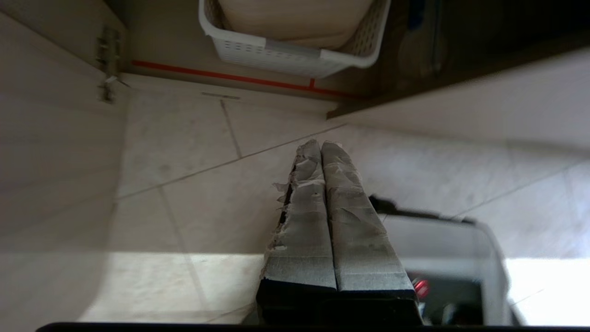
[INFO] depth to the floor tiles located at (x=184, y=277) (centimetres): 66.6
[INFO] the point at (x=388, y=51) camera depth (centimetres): 54.7
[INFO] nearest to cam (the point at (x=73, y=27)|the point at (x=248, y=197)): point at (x=73, y=27)
